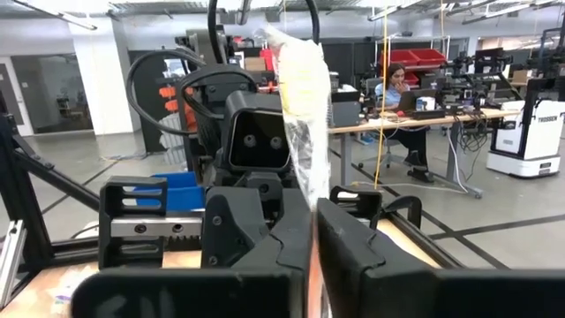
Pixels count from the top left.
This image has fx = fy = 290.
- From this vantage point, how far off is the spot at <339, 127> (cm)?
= 216.9
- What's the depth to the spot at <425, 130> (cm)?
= 280.8
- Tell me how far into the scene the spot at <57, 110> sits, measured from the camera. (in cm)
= 481.9
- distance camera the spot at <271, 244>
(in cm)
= 6.8
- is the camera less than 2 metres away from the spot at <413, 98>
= No.
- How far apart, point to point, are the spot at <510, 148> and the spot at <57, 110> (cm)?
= 656.6
